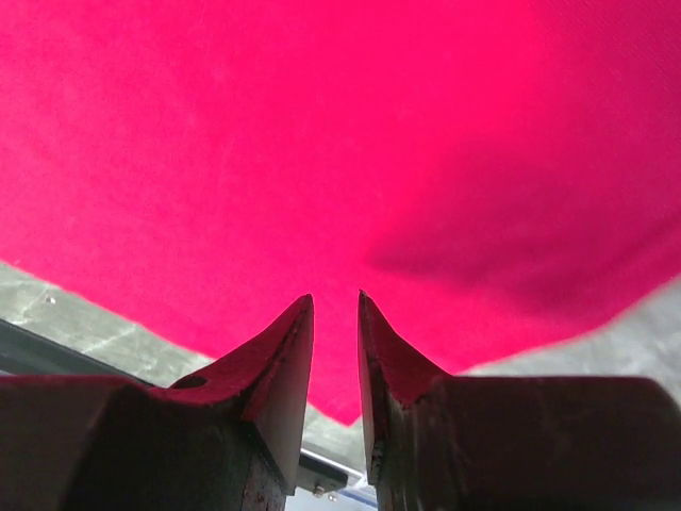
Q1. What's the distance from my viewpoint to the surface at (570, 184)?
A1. Approximately 12.3cm.

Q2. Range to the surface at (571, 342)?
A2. Approximately 17.5cm.

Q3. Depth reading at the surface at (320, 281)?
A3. Approximately 18.5cm.

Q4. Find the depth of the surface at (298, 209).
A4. Approximately 15.6cm.

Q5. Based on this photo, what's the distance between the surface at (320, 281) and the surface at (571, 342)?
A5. Approximately 11.0cm.

